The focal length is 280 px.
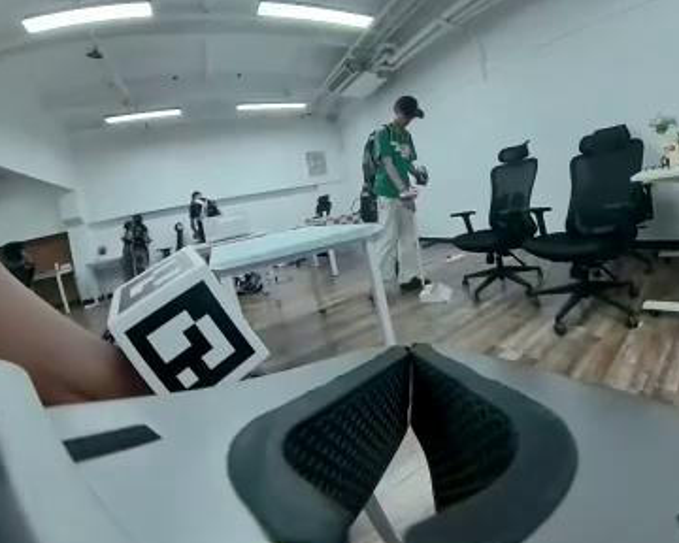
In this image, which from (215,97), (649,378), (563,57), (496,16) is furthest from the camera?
(215,97)

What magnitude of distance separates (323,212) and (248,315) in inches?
92.77

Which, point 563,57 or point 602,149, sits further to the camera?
point 563,57

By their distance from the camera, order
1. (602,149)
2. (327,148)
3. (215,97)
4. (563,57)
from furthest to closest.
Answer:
(327,148) → (215,97) → (563,57) → (602,149)

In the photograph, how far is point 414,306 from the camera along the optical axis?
219.4 cm

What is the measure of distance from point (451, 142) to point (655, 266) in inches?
112.00

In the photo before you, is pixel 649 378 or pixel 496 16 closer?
pixel 649 378

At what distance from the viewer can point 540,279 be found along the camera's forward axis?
1880 millimetres

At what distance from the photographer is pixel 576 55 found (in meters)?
1.492

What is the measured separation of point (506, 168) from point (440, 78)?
2.163 meters

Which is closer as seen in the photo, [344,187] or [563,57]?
[563,57]

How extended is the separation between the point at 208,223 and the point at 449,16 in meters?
3.427

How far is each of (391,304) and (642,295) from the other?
182.7cm

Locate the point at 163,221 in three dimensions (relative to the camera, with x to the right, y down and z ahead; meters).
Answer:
(-3.482, -0.827, 5.363)

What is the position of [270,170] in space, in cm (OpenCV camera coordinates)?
(-149.3, -203.2, 575.3)

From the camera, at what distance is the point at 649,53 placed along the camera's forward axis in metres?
0.925

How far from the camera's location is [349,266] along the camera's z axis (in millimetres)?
4078

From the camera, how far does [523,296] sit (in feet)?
5.711

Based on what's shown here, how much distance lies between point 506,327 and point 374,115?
15.429 feet

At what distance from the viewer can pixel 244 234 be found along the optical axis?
307.3 centimetres

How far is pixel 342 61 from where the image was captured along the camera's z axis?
3.339 m

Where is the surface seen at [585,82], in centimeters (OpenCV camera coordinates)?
(214.7, -163.1, 152.7)

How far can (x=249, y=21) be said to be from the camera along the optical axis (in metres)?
2.844
